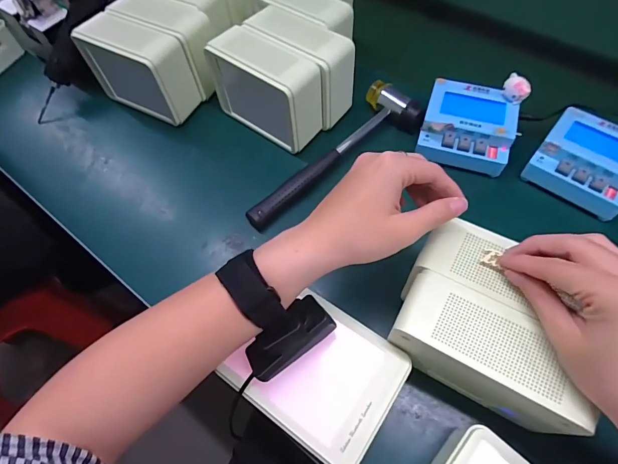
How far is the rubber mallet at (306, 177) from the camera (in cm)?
45.4
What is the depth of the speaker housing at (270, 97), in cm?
46.0
